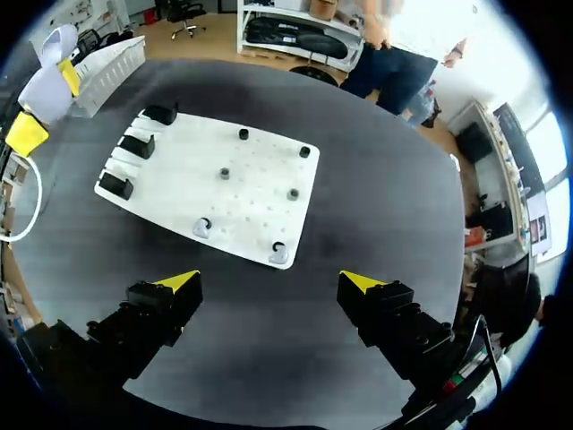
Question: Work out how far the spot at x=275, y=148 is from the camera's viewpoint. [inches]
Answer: 9.1

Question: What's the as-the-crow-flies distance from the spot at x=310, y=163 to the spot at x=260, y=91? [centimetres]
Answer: 15.9

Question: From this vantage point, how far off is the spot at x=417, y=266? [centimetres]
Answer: 21.5

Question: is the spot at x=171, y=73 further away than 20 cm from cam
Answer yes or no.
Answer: yes

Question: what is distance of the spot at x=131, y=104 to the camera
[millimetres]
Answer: 241

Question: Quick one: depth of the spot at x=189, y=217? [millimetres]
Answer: 192

